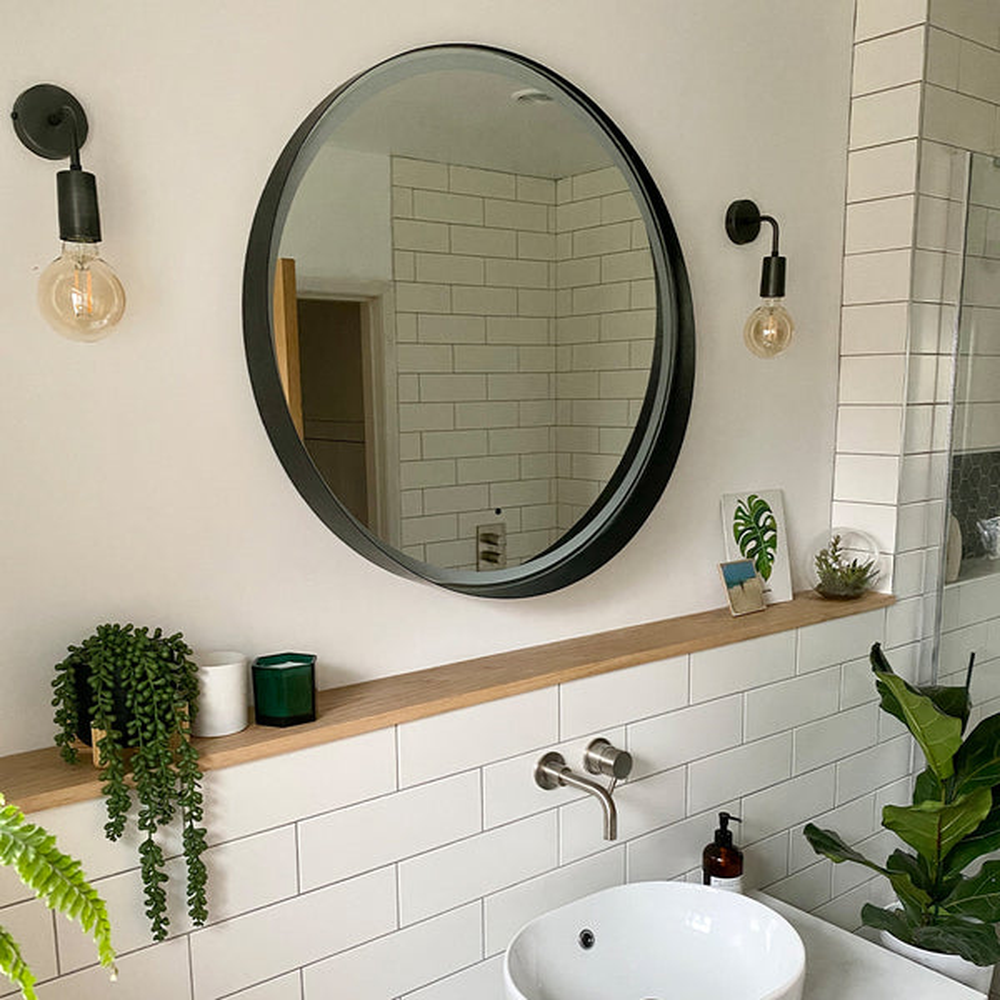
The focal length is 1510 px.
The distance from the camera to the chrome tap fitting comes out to seven feet.
